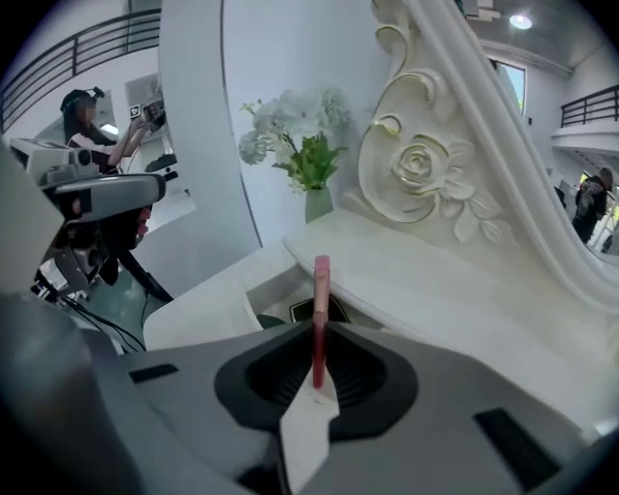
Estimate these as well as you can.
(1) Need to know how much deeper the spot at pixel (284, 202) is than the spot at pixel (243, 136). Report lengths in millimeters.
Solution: 341
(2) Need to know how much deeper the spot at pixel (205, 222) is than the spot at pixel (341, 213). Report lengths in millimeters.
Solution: 395
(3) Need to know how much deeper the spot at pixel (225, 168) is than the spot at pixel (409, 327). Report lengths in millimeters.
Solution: 500
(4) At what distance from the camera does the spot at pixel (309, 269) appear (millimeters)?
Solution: 170
